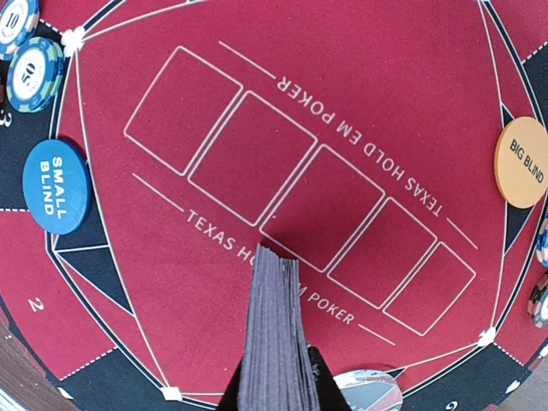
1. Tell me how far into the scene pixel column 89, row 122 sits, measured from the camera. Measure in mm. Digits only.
113
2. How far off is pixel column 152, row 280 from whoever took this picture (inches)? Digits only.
5.1
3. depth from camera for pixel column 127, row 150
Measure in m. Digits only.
0.116
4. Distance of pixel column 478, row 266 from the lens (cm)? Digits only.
12.8
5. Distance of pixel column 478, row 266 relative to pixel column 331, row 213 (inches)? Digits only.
3.5
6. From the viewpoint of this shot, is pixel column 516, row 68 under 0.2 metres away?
Yes.
